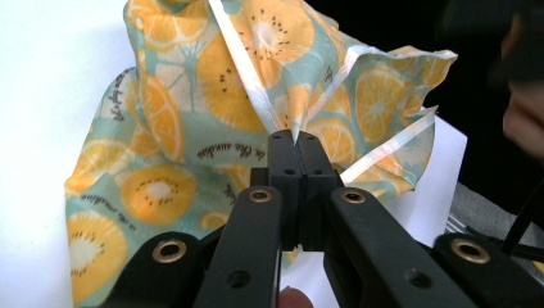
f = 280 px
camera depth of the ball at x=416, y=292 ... not in view
cloth bag position in the image ... x=193, y=116
